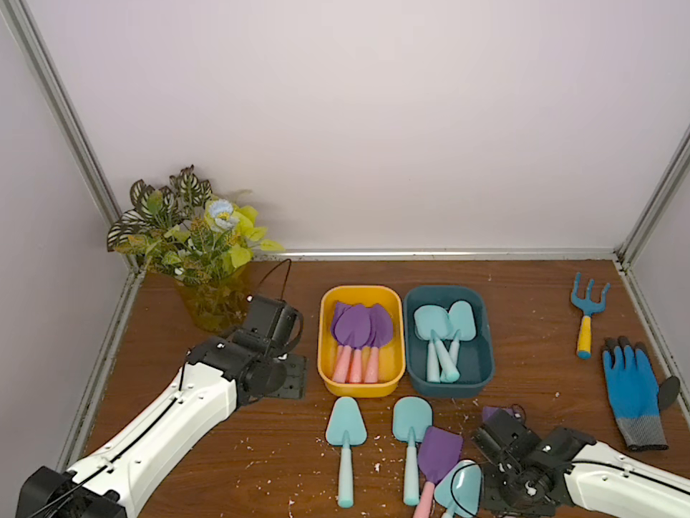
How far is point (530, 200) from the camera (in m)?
1.130
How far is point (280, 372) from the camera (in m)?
0.737
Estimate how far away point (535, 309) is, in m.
1.127
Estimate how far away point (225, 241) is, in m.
0.918
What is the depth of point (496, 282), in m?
1.185
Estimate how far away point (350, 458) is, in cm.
90.5
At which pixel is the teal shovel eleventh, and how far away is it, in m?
(461, 314), 1.089 m
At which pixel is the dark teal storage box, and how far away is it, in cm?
(477, 363), 102.7 cm
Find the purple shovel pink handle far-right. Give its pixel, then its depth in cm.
(378, 322), 109.0 cm
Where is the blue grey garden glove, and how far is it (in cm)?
(639, 397), 97.9 cm
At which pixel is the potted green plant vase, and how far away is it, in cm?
(208, 245), 99.0 cm
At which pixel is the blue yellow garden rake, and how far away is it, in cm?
(588, 306), 112.7 cm
